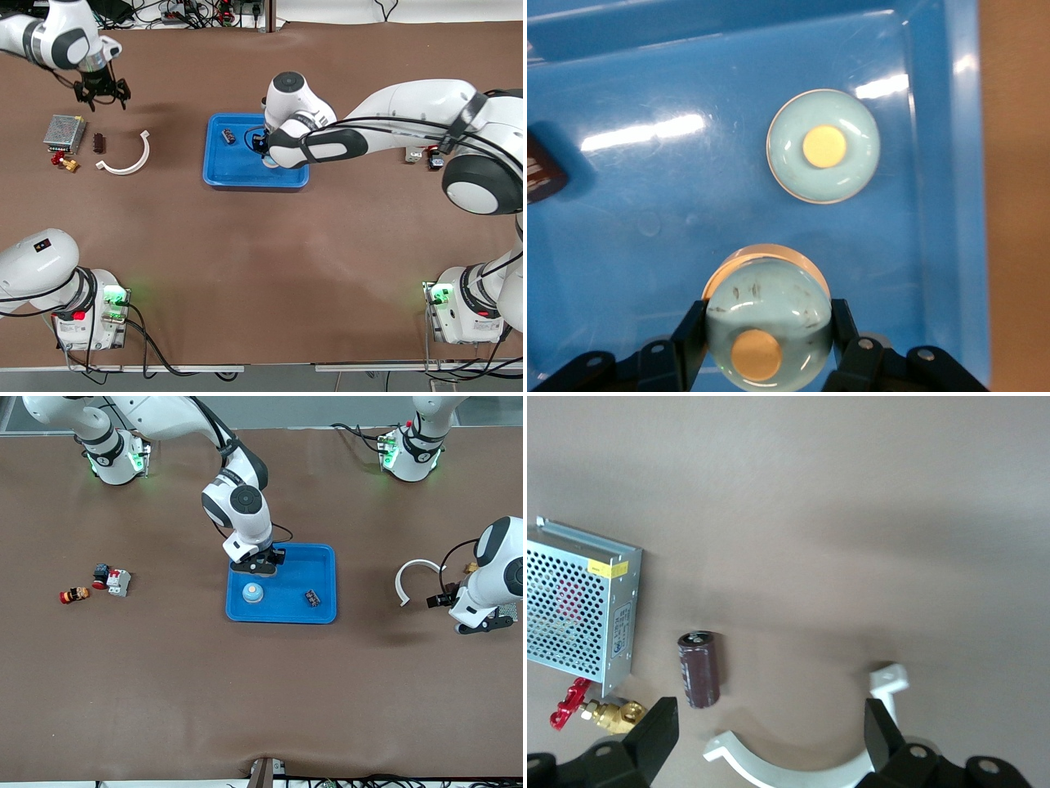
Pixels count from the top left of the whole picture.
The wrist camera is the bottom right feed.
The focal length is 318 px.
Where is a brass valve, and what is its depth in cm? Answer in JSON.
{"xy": [601, 710], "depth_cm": 30.0}
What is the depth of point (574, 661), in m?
0.26
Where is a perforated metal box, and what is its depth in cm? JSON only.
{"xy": [575, 608], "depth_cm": 24.7}
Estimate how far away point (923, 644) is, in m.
0.26
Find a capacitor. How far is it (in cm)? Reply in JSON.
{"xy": [699, 669], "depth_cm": 26.4}
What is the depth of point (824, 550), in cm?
24.2
